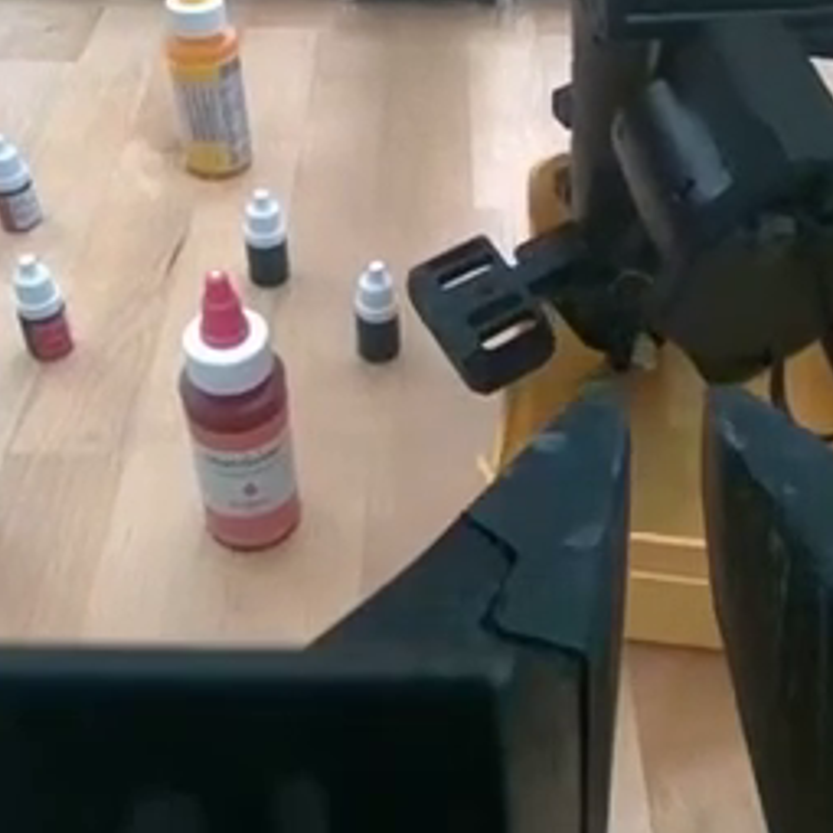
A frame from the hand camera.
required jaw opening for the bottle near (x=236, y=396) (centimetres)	3
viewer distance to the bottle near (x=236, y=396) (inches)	13
